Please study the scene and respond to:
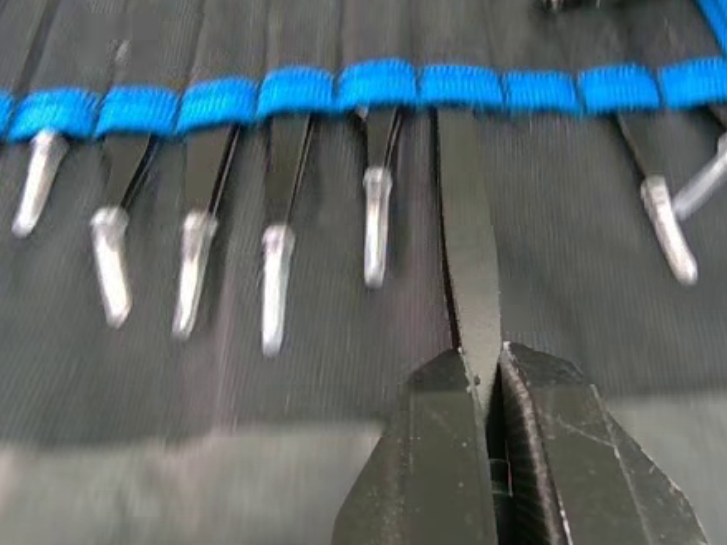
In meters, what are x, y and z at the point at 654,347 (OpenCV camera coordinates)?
(0.053, 0.013, 0.114)

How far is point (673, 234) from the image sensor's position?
0.124 m

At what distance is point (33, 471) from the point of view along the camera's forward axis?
11.4 cm

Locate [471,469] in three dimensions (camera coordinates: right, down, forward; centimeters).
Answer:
(1.1, 2.0, 6.4)

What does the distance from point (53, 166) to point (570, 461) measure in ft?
0.399

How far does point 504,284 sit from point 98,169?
8.6cm

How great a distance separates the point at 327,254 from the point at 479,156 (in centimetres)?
3.5

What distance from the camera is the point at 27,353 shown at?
0.124 metres

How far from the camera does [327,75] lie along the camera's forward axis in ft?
0.470

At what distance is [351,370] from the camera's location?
0.115m

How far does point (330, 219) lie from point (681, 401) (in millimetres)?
74

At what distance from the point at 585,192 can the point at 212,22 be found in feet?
0.304

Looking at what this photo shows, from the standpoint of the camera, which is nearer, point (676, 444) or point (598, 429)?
point (598, 429)

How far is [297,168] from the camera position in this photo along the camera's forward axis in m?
0.134

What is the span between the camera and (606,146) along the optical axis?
0.137 m

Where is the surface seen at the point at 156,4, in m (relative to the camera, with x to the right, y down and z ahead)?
(-0.048, -0.063, 0.161)

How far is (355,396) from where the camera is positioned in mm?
113

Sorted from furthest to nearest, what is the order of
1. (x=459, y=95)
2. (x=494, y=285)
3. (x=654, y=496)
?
1. (x=459, y=95)
2. (x=494, y=285)
3. (x=654, y=496)

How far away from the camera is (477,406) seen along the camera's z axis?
0.074 metres

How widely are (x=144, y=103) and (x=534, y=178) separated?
0.273 ft

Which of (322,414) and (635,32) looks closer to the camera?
(322,414)

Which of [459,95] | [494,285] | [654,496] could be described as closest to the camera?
[654,496]
